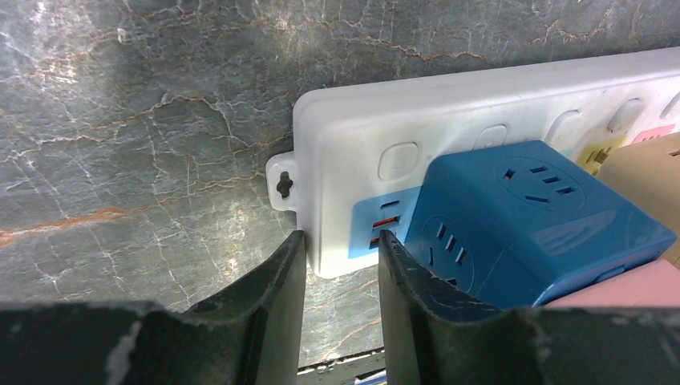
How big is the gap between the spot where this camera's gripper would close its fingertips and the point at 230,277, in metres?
0.065

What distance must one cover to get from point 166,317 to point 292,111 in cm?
10.0

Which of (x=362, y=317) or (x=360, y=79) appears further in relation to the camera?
(x=362, y=317)

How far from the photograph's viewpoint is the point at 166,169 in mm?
123

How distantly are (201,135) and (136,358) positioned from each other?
98mm

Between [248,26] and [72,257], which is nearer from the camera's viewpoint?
[248,26]

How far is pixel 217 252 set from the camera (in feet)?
0.520

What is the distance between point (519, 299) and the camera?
9.9cm

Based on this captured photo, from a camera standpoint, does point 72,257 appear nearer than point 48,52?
No

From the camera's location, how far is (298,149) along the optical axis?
0.394 ft

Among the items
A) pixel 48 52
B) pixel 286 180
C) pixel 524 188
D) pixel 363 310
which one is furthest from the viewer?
pixel 363 310

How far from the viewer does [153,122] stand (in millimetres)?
111

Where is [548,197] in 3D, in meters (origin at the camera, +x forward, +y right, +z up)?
(0.115, 0.068, -0.001)

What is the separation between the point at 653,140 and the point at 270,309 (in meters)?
0.186

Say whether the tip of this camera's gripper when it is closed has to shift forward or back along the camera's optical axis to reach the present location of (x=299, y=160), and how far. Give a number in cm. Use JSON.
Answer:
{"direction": "back", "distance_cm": 2.8}

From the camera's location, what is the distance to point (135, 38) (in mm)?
94

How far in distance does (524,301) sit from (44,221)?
15.5 cm

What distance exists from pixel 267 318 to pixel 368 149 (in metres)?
0.064

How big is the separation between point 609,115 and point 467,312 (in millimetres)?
148

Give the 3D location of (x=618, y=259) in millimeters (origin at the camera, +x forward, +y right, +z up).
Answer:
(99, 79, -19)

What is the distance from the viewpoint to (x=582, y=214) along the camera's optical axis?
0.363 ft

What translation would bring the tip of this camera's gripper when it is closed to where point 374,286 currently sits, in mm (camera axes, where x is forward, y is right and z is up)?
(89, 22, -45)

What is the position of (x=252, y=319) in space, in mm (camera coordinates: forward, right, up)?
(61, -16, -22)

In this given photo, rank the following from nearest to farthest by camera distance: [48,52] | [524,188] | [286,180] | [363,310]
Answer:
1. [48,52]
2. [524,188]
3. [286,180]
4. [363,310]

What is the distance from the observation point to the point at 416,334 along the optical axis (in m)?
0.060

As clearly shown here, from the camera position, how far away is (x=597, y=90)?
0.146 m

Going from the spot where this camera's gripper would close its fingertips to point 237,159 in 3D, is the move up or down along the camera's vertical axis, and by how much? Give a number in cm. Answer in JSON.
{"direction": "up", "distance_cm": 3.2}
